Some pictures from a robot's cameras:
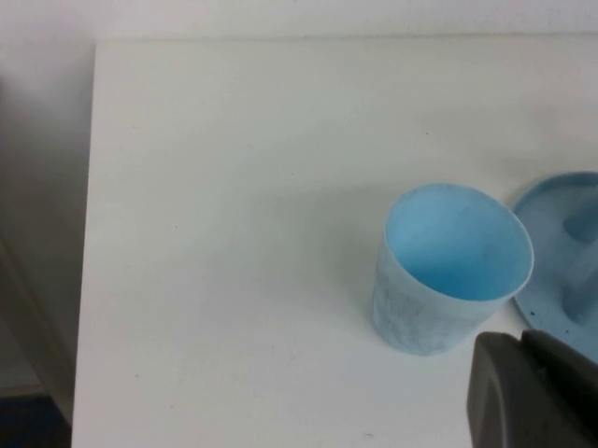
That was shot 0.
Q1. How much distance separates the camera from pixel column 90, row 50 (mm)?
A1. 522 mm

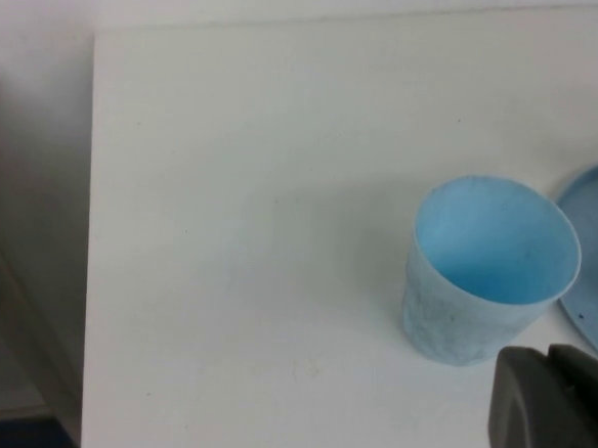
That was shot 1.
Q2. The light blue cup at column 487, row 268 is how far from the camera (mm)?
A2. 355 mm

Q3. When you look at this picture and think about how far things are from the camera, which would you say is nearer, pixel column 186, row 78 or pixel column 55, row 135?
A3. pixel column 186, row 78

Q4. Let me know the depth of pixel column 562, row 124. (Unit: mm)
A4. 517 mm

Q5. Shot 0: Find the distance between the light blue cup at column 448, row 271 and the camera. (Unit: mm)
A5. 359 mm

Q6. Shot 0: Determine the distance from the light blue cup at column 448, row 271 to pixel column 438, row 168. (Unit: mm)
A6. 152 mm

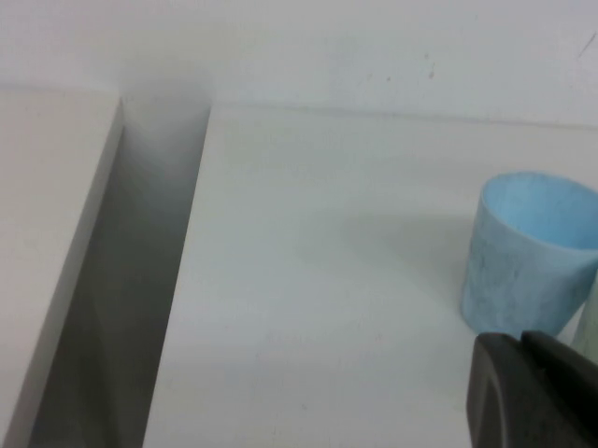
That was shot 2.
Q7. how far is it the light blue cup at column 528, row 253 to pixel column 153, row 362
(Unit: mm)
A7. 667 mm

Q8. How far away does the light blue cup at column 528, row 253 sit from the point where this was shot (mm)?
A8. 300 mm

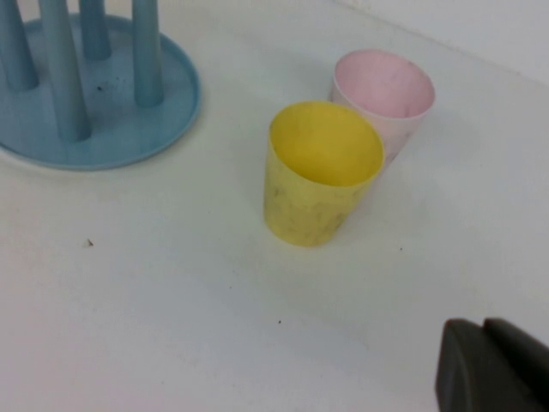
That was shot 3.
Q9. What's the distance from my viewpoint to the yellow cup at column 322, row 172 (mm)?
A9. 390 mm

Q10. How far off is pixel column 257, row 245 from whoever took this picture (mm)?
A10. 378 mm

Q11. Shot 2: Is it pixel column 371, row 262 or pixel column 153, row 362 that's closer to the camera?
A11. pixel column 371, row 262

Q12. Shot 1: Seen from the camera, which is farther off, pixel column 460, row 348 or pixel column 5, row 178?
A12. pixel column 5, row 178

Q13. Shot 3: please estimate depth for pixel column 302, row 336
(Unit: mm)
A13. 342 mm

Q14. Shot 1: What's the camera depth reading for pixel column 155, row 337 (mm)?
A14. 368 mm

